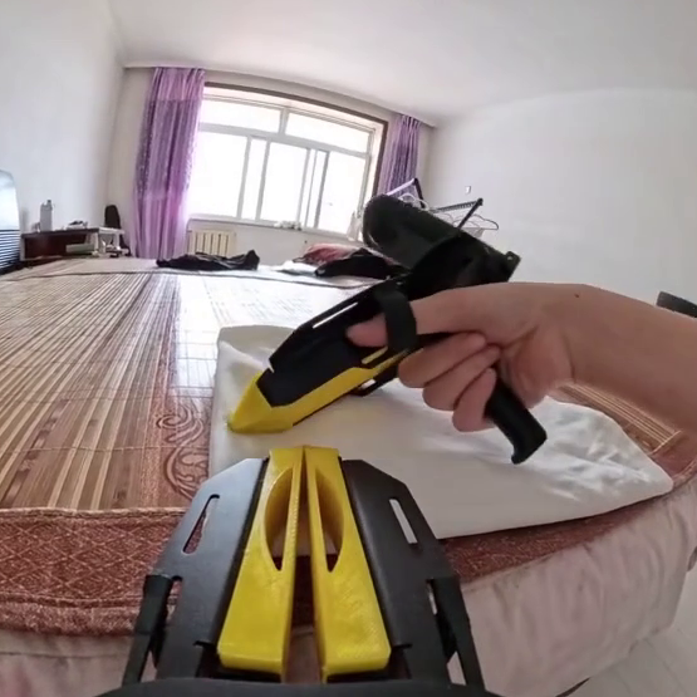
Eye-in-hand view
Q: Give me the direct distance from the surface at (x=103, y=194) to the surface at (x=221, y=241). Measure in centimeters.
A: 195.8 cm
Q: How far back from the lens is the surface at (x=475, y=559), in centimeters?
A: 22.1 cm
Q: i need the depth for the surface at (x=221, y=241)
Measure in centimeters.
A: 540.6 cm
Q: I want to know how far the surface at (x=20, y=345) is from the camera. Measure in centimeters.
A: 46.3 cm
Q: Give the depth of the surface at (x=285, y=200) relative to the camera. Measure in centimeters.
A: 572.8 cm
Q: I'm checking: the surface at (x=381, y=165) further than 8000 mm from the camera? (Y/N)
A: N
